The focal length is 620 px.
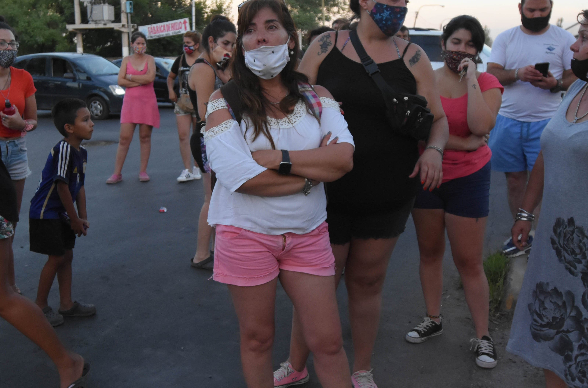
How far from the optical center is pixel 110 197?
24.3 feet

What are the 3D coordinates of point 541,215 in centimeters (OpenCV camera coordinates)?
(111, 10, 281)

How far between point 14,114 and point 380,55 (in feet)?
8.97

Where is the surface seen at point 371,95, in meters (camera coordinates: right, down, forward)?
(0.35, -0.45, 2.79)

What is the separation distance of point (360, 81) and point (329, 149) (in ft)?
1.78

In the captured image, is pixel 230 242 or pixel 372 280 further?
pixel 372 280

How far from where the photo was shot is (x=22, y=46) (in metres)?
43.1

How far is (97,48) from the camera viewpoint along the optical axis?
45.0 m

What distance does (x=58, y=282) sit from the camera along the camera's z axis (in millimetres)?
4367

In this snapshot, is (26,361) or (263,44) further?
(26,361)

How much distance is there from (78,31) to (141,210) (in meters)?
36.6

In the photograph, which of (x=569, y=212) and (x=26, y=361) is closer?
(x=569, y=212)

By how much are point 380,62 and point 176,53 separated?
45.9 meters

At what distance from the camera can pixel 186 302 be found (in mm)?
4306

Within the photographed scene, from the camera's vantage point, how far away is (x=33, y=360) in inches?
138

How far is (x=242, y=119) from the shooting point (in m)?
2.41

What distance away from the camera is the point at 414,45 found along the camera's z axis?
9.86 feet

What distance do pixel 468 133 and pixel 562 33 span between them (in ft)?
6.89

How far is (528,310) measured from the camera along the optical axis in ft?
9.45

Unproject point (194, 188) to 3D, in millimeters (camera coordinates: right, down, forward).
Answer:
(-1271, -77, 7786)

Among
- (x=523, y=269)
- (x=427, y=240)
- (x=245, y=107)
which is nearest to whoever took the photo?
(x=245, y=107)

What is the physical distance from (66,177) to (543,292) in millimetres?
2812

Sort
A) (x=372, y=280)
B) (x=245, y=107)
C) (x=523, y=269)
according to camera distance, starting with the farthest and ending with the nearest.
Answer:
(x=523, y=269), (x=372, y=280), (x=245, y=107)
